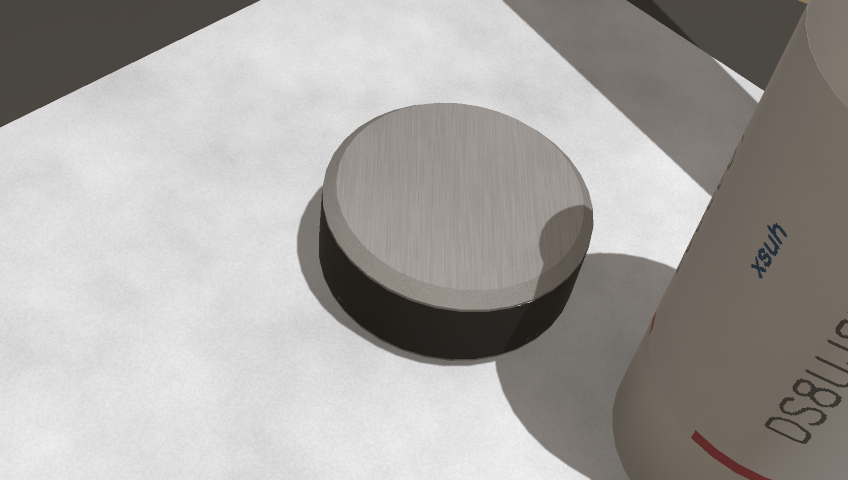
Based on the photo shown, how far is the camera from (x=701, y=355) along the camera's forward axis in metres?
0.259

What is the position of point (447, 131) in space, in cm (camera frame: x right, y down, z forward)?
(0.8, -3.5, 34.2)

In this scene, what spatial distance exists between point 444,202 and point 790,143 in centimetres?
13.0

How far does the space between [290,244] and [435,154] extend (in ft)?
0.189

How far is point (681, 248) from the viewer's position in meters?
0.369

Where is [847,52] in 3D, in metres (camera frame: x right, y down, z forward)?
(0.077, -0.034, 0.192)

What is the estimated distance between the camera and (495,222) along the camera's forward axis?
320 mm

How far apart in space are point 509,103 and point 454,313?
0.127m

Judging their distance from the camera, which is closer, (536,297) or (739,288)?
(739,288)

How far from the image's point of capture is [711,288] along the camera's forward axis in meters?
0.249

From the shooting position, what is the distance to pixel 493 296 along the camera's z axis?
0.998 feet

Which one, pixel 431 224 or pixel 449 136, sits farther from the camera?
pixel 449 136

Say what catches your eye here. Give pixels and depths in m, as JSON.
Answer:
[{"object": "can", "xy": [452, 230], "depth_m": 0.316}]

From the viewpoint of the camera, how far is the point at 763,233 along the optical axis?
226mm

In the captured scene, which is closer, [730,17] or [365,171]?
[365,171]

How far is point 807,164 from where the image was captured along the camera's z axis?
208 millimetres

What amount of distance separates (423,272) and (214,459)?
79 millimetres

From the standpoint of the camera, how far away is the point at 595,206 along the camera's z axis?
37.7 centimetres
